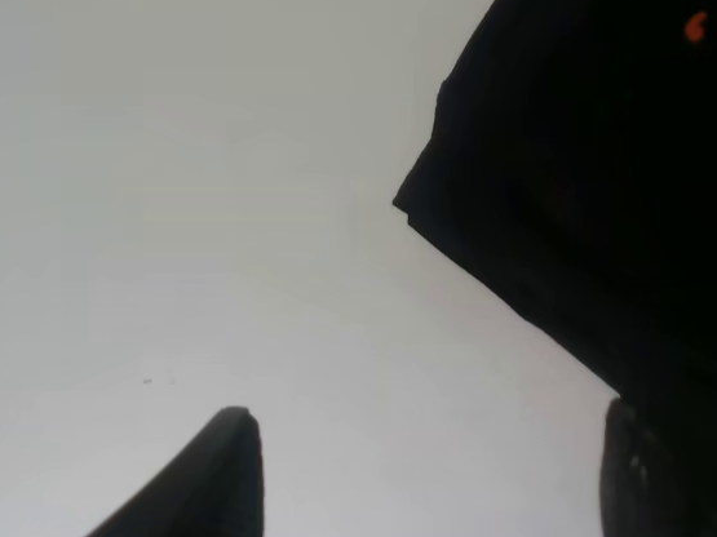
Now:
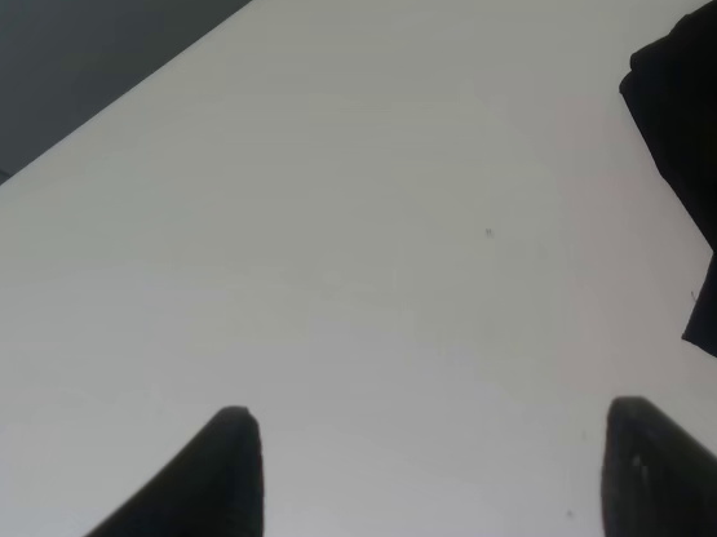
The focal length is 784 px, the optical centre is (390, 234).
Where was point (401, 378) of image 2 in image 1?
[382, 315]
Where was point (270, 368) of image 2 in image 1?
[203, 302]
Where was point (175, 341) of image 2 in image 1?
[72, 266]
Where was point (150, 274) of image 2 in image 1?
[31, 173]
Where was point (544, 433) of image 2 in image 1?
[585, 388]
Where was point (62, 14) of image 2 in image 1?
out of view
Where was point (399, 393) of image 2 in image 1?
[381, 334]
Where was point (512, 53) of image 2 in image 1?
out of view
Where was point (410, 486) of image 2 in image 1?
[399, 459]
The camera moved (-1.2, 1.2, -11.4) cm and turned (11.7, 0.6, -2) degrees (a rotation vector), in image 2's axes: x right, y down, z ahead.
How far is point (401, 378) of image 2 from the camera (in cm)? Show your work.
Same point in image 1: (382, 315)
Lens distortion: small
With the camera's turn undone = (382, 315) rotated by (-11.7, -0.6, 2) degrees = (367, 482)
Disparity in y = 482 - 378 = 104 px
Pixels from centre = 482 - 234 = 248 px
Depth = (focal length * move down - pixels from centre * move ahead) / disparity = (784 * 1.2 - 248 * (-11.4)) / 104 = (940.8 - (-2827.2)) / 104 = 3768 / 104 = 36.2 cm
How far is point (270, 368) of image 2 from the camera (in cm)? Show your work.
Same point in image 1: (203, 302)
Lens distortion: small
With the camera's turn undone = (203, 302) rotated by (-11.7, -0.6, 2) degrees = (182, 462)
Disparity in y = 462 - 368 = 94 px
Pixels from centre = 462 - 234 = 228 px
Depth = (focal length * move down - pixels from centre * move ahead) / disparity = (784 * 1.2 - 228 * (-11.4)) / 94 = (940.8 - (-2599.2)) / 94 = 3540 / 94 = 37.7 cm
